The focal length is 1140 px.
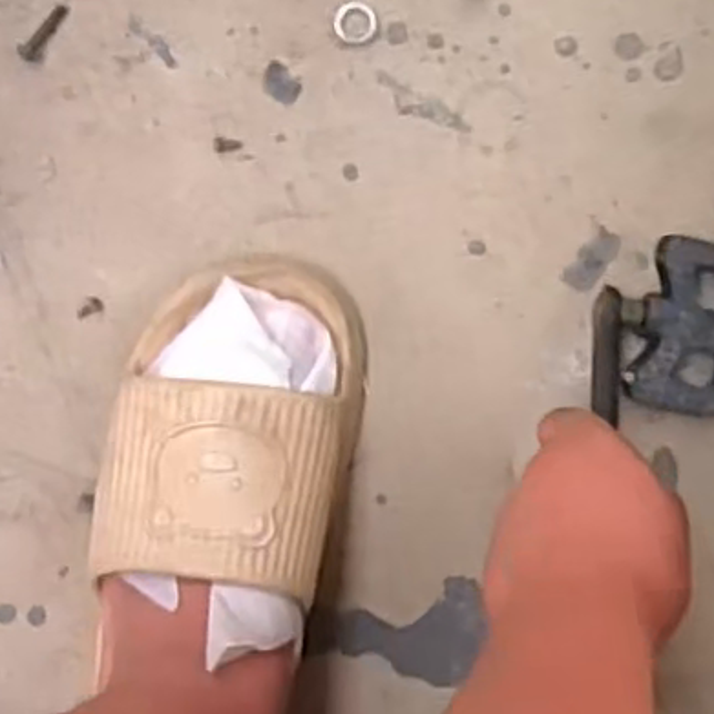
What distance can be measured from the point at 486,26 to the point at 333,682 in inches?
13.72

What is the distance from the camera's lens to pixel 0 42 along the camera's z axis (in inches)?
22.42

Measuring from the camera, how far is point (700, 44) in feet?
1.899

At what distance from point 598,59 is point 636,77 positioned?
0.022m

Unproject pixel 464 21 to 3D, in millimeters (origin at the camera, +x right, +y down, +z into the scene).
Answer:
(55, -172, 574)

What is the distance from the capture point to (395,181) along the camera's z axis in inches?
22.85

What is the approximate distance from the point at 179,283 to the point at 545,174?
19.4 centimetres

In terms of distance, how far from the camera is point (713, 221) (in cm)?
58.8

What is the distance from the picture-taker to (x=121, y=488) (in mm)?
541

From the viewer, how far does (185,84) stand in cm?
57.2

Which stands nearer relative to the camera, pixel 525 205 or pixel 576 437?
pixel 576 437

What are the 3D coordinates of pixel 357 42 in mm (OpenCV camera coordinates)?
(0, -160, 572)

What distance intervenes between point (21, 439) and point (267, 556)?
0.160m

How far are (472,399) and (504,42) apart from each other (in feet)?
0.601

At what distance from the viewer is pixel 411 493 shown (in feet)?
1.963

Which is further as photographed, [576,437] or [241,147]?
[241,147]

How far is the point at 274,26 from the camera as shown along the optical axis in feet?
1.875

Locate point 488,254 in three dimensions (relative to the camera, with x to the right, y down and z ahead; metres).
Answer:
(0.067, -0.053, 0.587)

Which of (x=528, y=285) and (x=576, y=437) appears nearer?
(x=576, y=437)

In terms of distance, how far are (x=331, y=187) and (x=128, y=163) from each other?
10.5 centimetres

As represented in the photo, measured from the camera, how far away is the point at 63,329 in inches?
22.99
